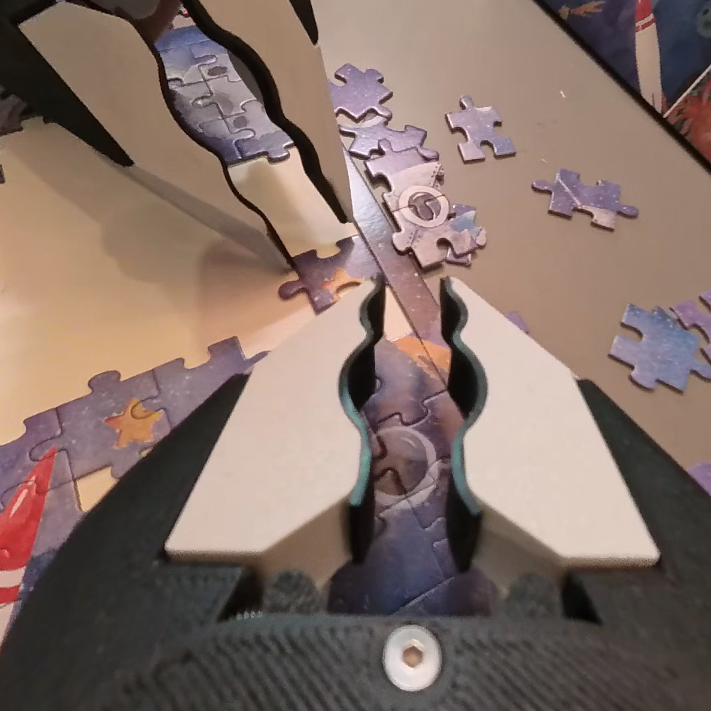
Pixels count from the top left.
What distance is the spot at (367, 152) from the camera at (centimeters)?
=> 22.3 centimeters
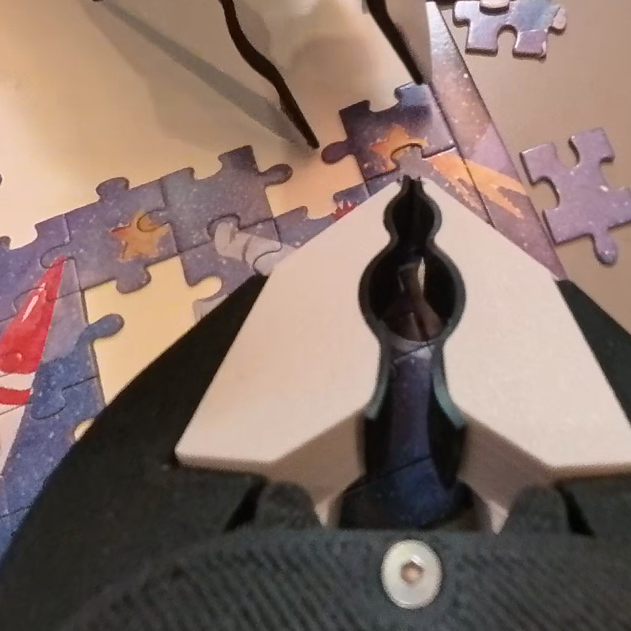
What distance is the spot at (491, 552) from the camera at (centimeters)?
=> 5.4 centimeters
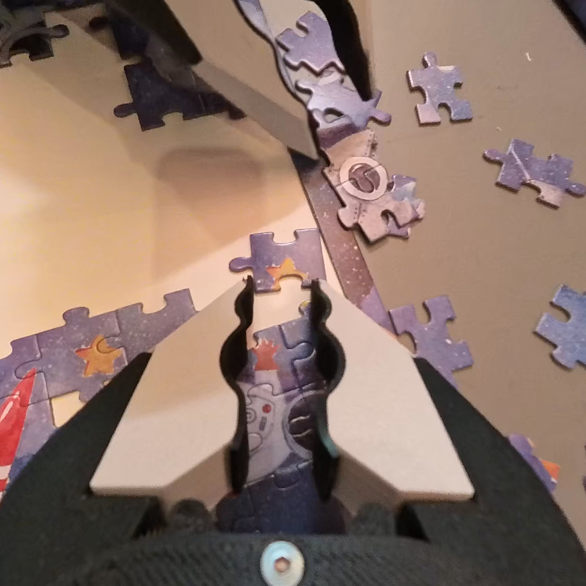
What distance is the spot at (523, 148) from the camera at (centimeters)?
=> 18.6 centimeters
